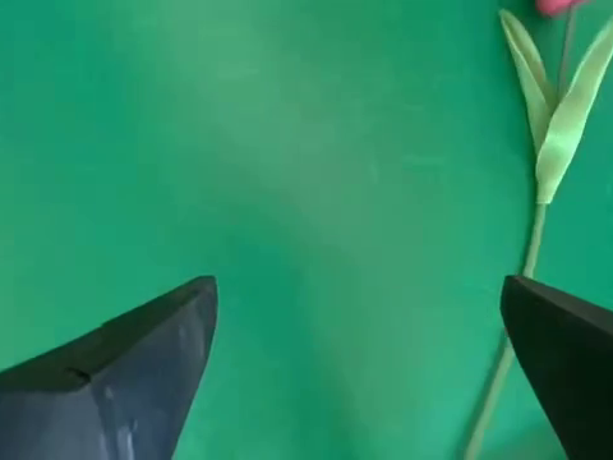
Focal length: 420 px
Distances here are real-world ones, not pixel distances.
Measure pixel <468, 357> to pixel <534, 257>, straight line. 7 cm
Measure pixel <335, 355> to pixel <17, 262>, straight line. 18 cm
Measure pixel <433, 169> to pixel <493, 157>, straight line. 4 cm
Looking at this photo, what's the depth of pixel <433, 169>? 25 cm
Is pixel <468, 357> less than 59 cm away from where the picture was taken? Yes
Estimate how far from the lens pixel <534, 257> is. 25 cm
